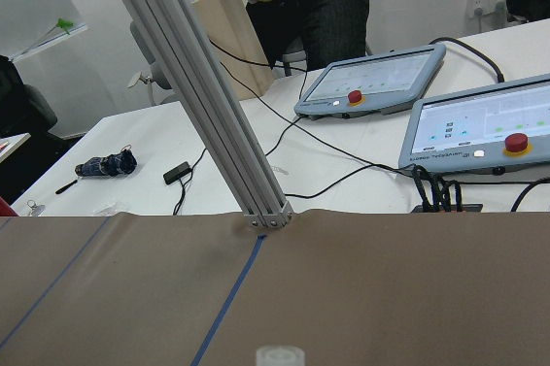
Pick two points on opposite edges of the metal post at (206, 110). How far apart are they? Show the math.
Actual span: about 6.4 cm
Edges: (190, 119), (234, 96)
Span in pixels = sqrt((234 - 190)^2 + (119 - 96)^2) = 50 px
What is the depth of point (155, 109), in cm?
161.1
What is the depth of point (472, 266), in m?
0.47
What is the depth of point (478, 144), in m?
0.71
